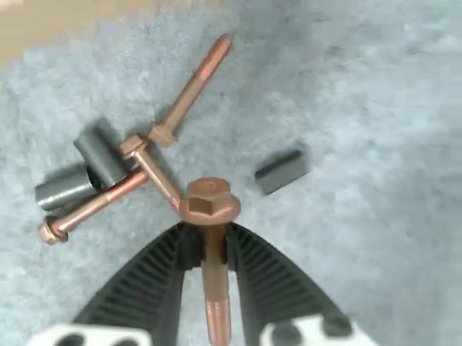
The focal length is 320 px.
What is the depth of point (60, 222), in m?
0.202
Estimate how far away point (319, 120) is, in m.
0.224
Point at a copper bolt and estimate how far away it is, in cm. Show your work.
Position in the image: (161, 135)
Edge pixels: (157, 143), (223, 34)
Size in the image = sqrt((223 - 157)^2 + (143 - 34)^2) = 127 px
Physical size ≈ 7.6 cm
Depth = focal length * physical size / size in the image = 320 * 7.6 / 127 = 19.1 cm
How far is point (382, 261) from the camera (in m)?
0.259
